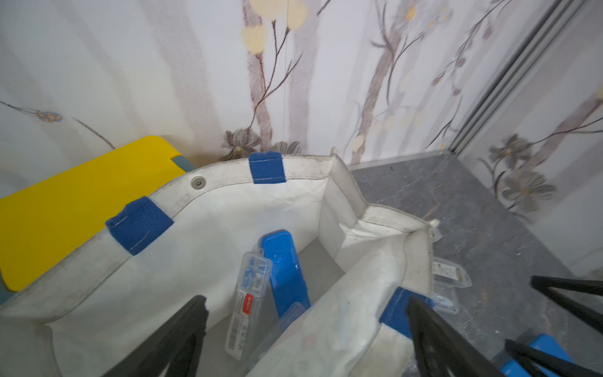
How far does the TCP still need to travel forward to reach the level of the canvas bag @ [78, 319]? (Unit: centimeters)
It's 3cm.
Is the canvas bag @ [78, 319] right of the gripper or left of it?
For the canvas bag @ [78, 319], it's left.
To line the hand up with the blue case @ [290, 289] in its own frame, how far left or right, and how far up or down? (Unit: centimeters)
In the tool frame, pointing the fingers straight at the blue case @ [290, 289] calls for a shift of 2cm to the left and 17cm down.
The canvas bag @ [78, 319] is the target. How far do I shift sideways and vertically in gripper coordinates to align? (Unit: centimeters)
It's 16cm to the left and 6cm down in the gripper's frame.
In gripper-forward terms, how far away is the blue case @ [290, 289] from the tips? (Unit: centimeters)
I'd say 14cm.
